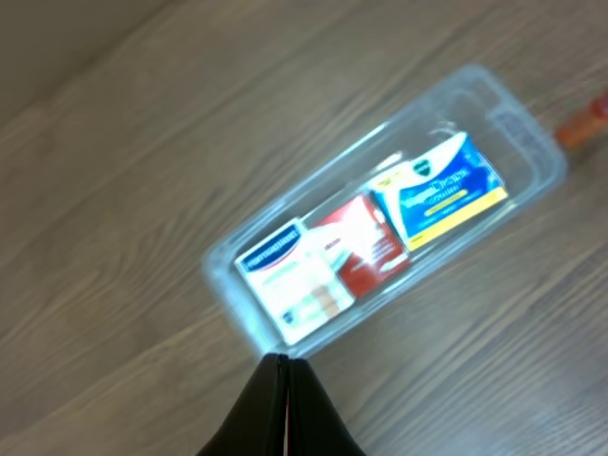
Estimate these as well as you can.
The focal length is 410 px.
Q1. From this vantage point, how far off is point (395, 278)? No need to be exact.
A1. ~17 inches.

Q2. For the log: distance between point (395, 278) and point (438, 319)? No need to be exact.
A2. ~3 inches.

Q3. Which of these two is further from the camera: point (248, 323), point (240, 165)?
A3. Point (240, 165).

